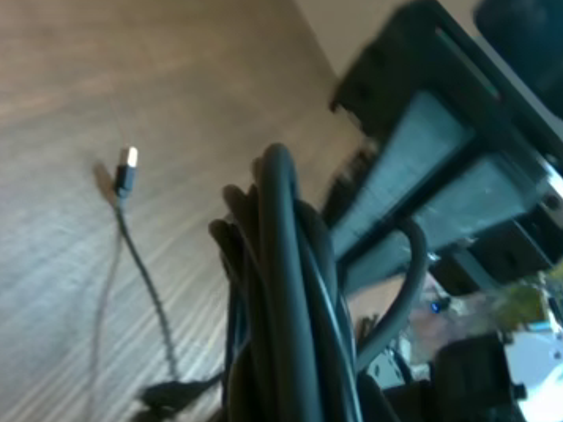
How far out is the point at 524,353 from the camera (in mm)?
396

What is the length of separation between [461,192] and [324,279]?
88 millimetres

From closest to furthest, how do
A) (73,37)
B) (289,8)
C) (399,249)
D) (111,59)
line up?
(399,249) < (73,37) < (111,59) < (289,8)

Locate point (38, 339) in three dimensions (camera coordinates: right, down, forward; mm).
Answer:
(-129, 69, 277)

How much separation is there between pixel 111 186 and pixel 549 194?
28.8cm

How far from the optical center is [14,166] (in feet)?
1.01

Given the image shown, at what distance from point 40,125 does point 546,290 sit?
93.62 inches

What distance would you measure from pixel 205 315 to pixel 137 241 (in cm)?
7.6

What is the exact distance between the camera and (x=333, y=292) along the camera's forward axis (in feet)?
0.24

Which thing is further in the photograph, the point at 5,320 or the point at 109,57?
the point at 109,57

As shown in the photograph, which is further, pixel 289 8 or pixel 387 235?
pixel 289 8

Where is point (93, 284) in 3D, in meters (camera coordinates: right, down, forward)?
(-0.115, 0.045, 0.319)

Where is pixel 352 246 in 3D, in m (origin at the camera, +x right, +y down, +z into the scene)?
(0.020, 0.010, 0.145)

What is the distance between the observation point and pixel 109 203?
1.165 feet

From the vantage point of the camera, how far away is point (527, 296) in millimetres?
2255

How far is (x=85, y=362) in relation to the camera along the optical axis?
294 mm

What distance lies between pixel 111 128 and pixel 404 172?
29.1cm

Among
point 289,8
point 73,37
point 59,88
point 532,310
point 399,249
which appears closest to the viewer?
point 399,249

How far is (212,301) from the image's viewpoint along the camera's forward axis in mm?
401

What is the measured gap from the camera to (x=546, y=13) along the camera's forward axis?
11.4 cm

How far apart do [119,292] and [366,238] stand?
0.23 metres

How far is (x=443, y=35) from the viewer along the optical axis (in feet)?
0.52

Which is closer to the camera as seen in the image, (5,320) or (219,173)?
(5,320)
